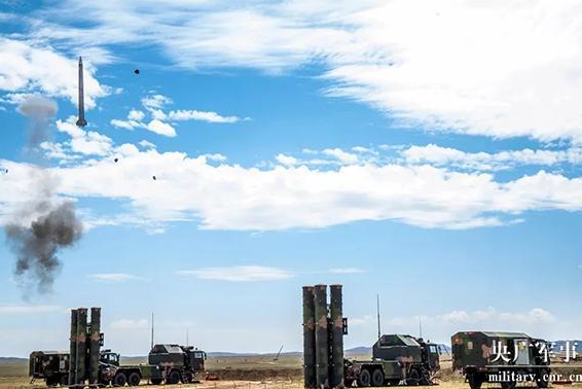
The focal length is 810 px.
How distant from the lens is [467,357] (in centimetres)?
4015

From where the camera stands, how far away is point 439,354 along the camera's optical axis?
1909 inches

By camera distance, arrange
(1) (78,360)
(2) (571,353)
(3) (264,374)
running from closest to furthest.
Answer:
(2) (571,353) → (1) (78,360) → (3) (264,374)

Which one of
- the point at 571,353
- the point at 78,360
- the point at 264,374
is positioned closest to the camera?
the point at 571,353

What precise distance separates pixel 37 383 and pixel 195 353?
44.0 feet

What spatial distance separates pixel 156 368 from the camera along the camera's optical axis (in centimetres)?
5403

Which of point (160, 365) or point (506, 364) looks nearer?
point (506, 364)

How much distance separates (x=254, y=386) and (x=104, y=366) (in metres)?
10.4

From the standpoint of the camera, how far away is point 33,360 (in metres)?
54.1

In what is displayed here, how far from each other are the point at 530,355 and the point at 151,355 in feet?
85.0

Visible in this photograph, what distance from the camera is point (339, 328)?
135ft

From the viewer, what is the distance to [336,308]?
4126 centimetres

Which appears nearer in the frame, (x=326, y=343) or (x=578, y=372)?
(x=326, y=343)

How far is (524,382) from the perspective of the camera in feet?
137

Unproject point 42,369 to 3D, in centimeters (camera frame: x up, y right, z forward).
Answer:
(-1162, -1646, 5359)

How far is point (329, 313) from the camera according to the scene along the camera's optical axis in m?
41.3

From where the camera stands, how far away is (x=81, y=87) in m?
51.2

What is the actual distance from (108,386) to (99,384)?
0.65 m

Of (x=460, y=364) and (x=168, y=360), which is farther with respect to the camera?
(x=168, y=360)

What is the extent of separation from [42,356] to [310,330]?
21.7 m

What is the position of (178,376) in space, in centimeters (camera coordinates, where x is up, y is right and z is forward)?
(-1239, -768, 5519)

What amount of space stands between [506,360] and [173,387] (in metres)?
20.3

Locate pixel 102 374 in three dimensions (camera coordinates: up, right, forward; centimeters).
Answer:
(-1141, -1199, 5140)
